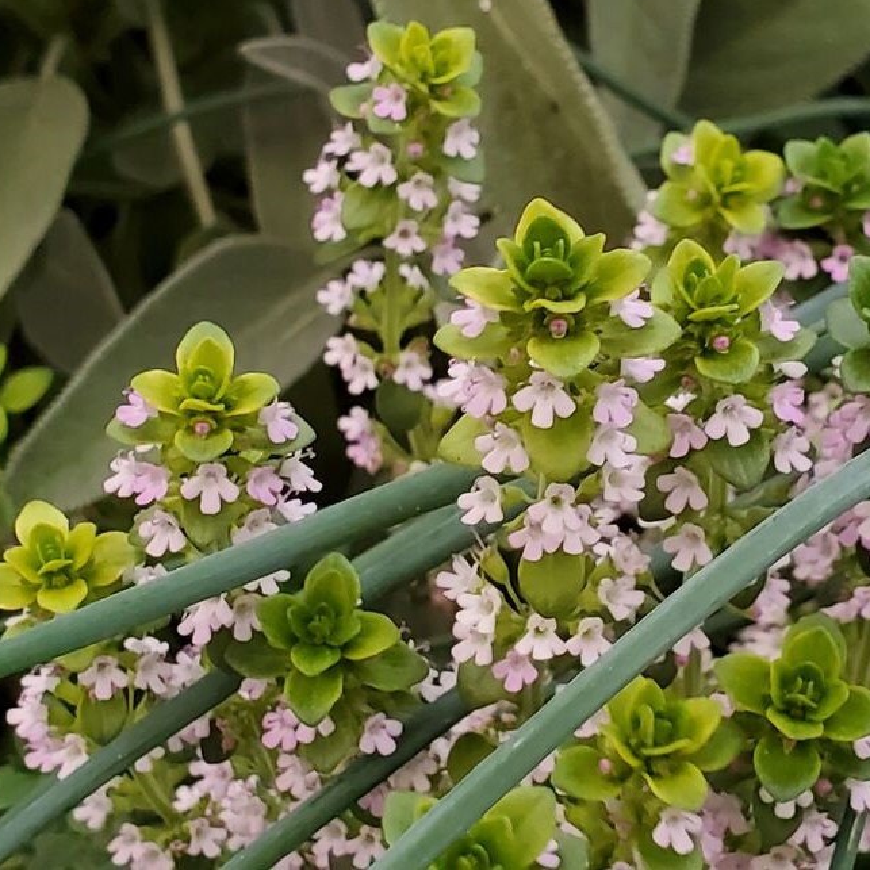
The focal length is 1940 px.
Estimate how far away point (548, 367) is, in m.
0.15
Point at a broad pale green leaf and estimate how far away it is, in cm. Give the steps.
Pixel: (149, 341)
Edges: (8, 479), (309, 257)
Apparent span = √((309 - 8)² + (479 - 257)²) = 374 px
Actual span ≈ 4.5 cm
Distance = focal length × actual span / apparent span = 1940 × 4.5 / 374 = 23.3 cm
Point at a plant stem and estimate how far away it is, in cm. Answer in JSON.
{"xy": [176, 106], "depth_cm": 26.4}
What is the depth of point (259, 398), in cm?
16.4
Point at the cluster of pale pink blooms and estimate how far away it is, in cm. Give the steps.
Pixel: (397, 248)
Edges: (368, 471), (380, 65)
Apparent span = √((380 - 368)² + (471 - 65)²) = 406 px
Actual span ≈ 4.1 cm
Distance = focal length × actual span / apparent span = 1940 × 4.1 / 406 = 19.6 cm
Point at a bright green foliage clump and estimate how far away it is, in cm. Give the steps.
Pixel: (556, 298)
Edges: (453, 284), (673, 322)
Apparent span = √((673 - 453)² + (322 - 284)²) = 223 px
Actual span ≈ 1.8 cm
Distance = focal length × actual span / apparent span = 1940 × 1.8 / 223 = 15.7 cm
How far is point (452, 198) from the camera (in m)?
0.20
